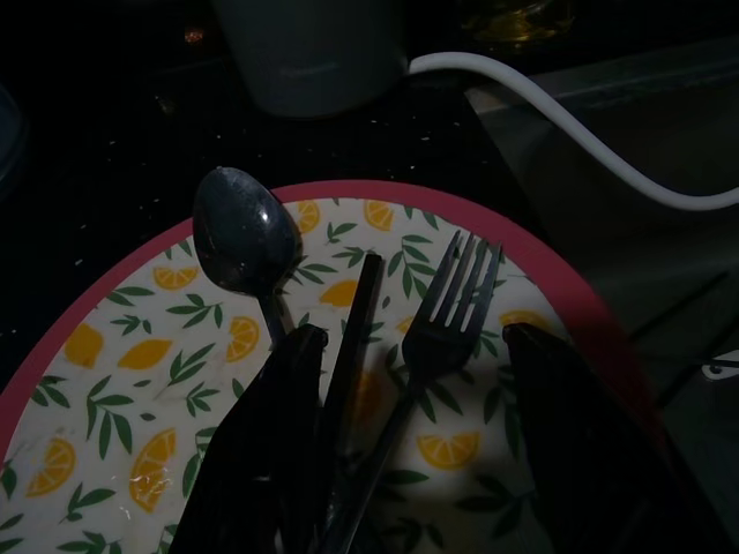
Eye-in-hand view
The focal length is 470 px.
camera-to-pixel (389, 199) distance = 200 millimeters
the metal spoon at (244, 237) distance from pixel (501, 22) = 251 millimeters
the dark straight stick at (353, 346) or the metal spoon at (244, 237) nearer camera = the dark straight stick
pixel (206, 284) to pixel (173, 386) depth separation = 27 millimeters
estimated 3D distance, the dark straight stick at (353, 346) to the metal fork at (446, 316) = 35 millimeters
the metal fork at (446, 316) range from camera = 166 millimeters
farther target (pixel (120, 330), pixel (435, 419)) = pixel (120, 330)
